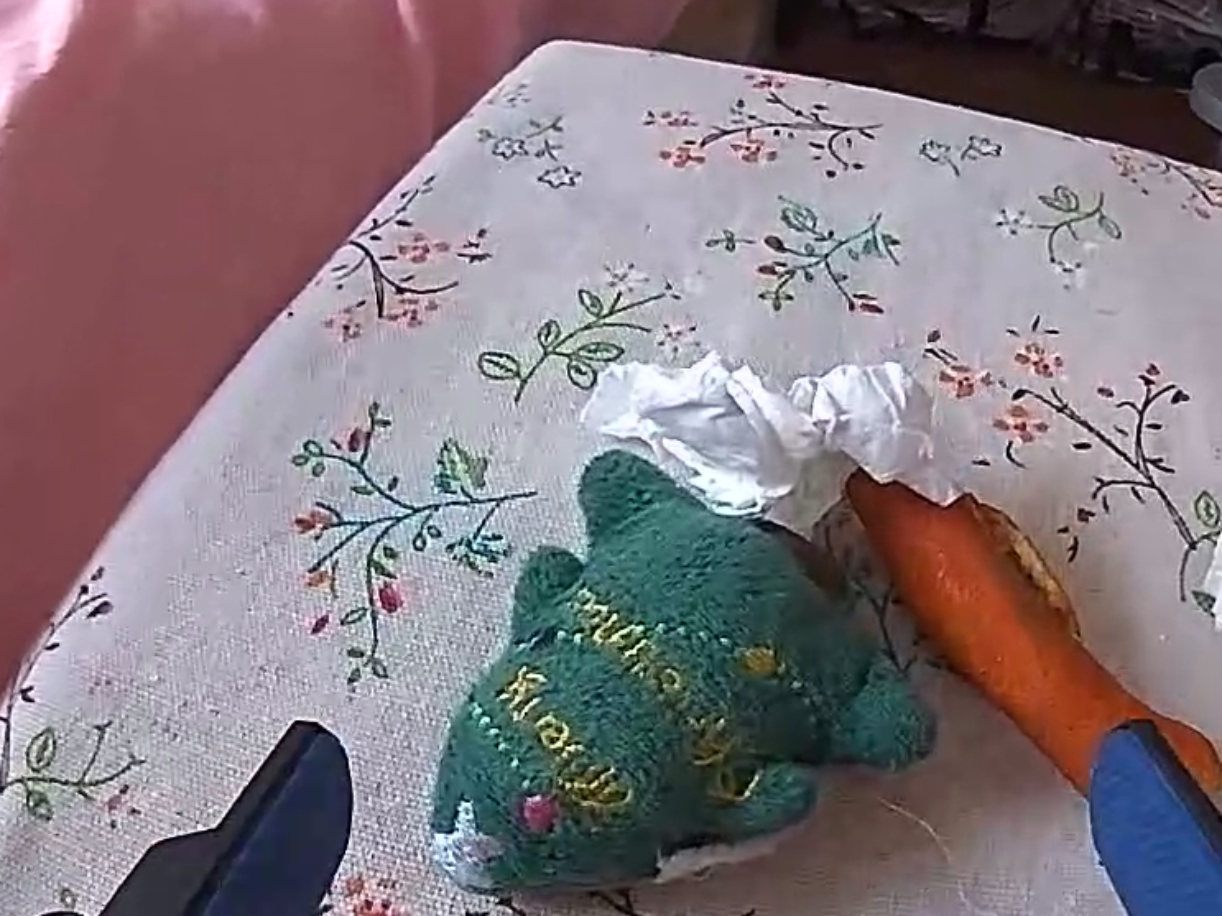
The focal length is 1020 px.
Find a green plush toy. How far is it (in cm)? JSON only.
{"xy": [660, 707], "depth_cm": 12.8}
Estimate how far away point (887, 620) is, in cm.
16.6
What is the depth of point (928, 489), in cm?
15.4
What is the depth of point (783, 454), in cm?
15.2
